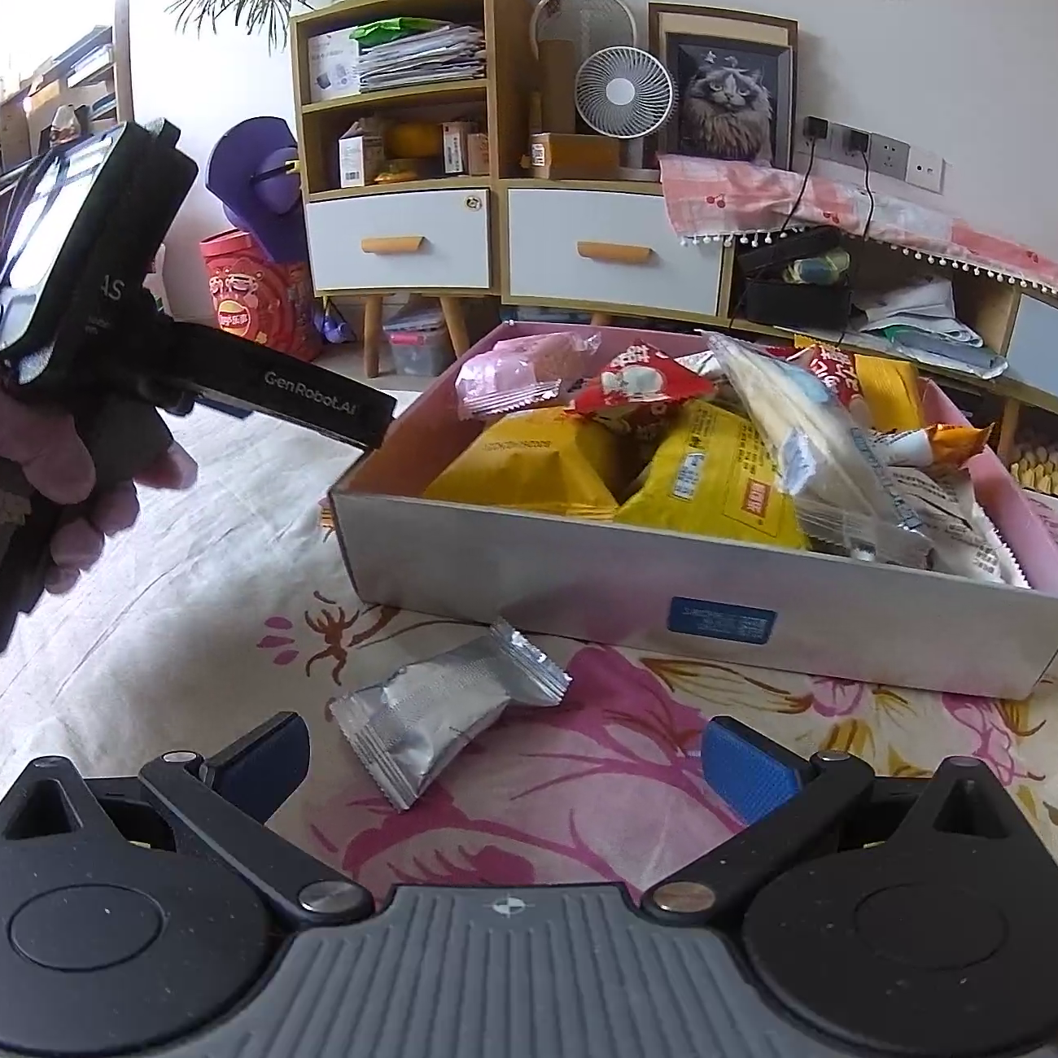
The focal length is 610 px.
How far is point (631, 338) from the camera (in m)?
0.312
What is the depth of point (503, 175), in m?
0.870
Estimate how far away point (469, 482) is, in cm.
19.5
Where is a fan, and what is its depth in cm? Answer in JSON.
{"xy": [623, 86], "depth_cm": 78.6}
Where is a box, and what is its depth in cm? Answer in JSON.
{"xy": [560, 155], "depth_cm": 81.3}
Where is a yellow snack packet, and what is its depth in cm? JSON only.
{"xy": [547, 461], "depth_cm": 18.7}
